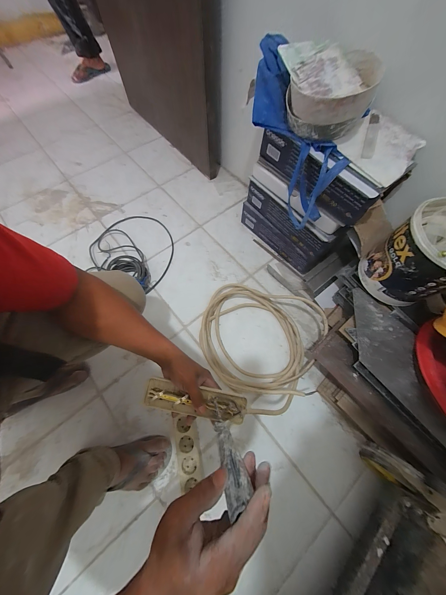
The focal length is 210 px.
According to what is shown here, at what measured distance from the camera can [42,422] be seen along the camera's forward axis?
1.868ft

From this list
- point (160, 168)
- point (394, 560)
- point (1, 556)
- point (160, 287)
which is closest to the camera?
point (1, 556)

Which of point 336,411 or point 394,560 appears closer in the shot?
point 394,560

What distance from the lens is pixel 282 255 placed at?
0.780 metres

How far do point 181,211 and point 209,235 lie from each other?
0.188 meters

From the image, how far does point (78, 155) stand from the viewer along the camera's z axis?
1040mm

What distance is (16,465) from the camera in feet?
1.734

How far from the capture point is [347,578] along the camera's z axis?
38.0 centimetres

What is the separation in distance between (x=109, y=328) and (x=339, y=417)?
0.637 metres

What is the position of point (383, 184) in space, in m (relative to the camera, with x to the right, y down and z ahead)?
(0.332, -0.234, 0.427)

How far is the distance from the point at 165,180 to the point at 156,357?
919mm

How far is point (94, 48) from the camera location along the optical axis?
135.4cm

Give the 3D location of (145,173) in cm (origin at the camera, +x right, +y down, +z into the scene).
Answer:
(-37.9, -60.2, 100.2)

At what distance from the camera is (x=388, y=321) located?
1.752 feet

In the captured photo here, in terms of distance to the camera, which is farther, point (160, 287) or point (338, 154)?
point (160, 287)

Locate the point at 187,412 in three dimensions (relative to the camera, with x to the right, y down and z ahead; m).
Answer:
(-0.069, 0.224, 0.402)

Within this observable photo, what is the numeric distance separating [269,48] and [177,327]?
750mm

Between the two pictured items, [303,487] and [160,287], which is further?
[160,287]

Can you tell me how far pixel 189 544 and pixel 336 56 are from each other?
78.8 centimetres

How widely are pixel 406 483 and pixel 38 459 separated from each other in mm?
857

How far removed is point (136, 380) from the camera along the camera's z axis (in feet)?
2.002

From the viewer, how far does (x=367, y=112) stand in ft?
1.471

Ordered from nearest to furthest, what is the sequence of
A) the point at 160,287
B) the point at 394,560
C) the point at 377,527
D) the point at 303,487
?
the point at 394,560 → the point at 377,527 → the point at 303,487 → the point at 160,287
